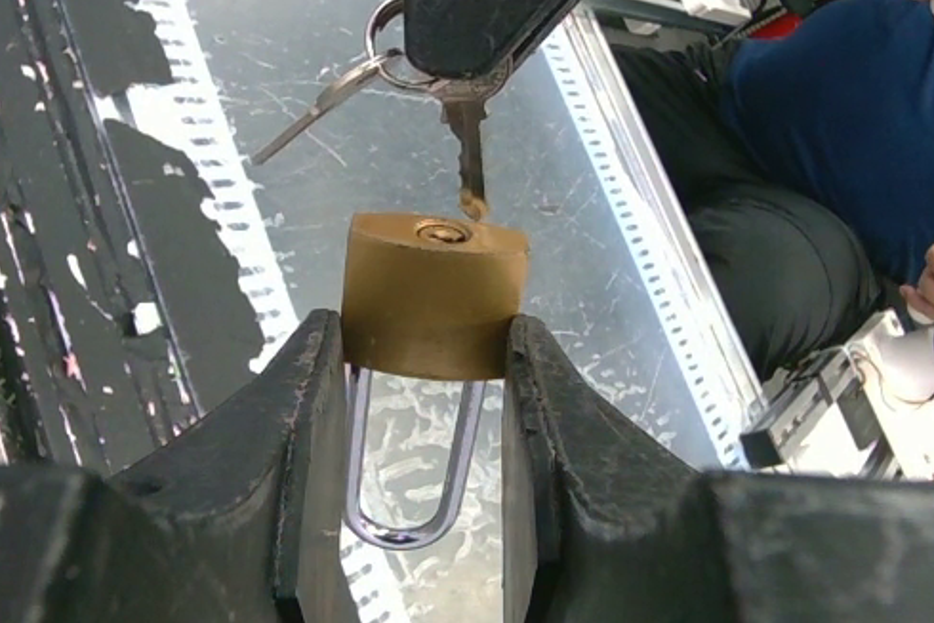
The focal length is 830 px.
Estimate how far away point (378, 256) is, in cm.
13.3
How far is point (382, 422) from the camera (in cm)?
39.9
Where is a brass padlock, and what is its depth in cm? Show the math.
Location: (437, 271)
Edge pixels: (344, 286), (518, 309)
Size in pixels = sqrt((518 - 344)**2 + (309 - 286)**2) = 176 px
Physical size ~ 3.0 cm
Depth = focal length * physical size / size in pixels = 830 * 3.0 / 176 = 14.1 cm
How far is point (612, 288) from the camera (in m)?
0.600
